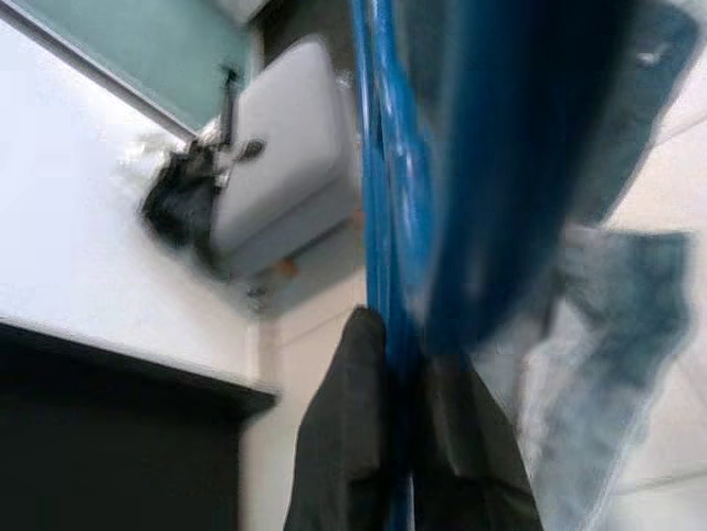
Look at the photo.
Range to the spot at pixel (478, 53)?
0.081 m
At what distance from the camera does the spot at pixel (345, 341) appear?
0.088 m
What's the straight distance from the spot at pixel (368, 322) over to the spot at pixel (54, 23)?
1.537 m
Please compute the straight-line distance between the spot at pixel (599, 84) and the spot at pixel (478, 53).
0.026 m
